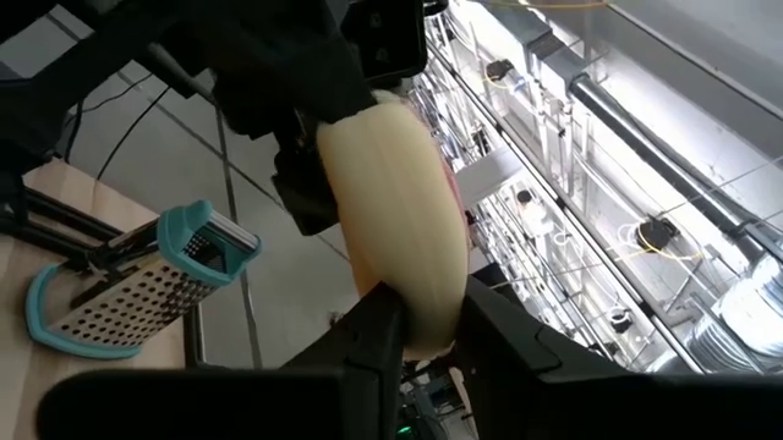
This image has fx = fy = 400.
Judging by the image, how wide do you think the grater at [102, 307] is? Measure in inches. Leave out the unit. 5.5
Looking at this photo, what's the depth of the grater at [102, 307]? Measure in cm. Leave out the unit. 47.3
